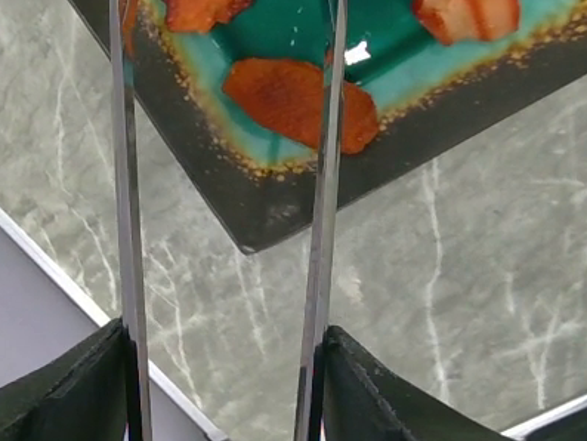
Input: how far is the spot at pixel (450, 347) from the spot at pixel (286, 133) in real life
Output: 171 millimetres.
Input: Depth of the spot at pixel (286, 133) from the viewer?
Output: 249 millimetres.
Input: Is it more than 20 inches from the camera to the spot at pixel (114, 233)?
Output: No.
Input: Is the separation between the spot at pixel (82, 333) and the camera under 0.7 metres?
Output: Yes.
